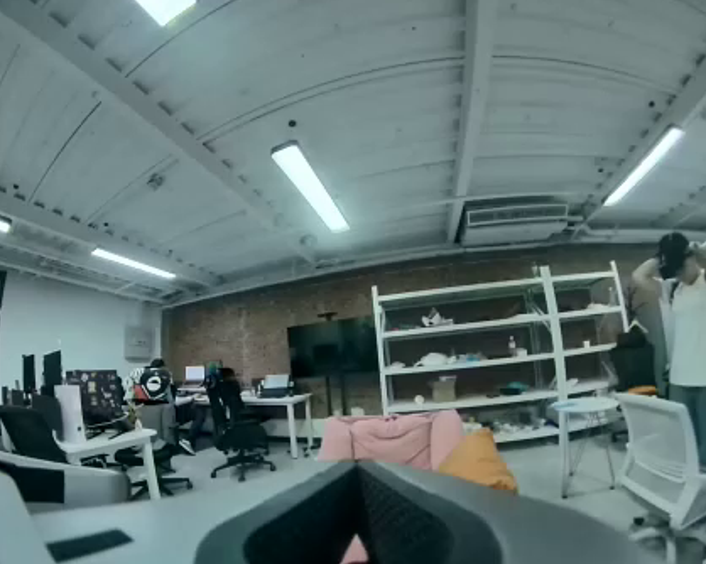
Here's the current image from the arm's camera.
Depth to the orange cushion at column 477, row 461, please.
52cm

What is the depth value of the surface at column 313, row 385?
342cm

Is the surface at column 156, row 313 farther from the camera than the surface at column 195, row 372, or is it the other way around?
the surface at column 156, row 313

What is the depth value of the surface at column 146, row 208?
240cm

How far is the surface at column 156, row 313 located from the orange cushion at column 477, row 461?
611cm

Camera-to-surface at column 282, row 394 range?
310cm

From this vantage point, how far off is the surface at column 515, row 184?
260cm

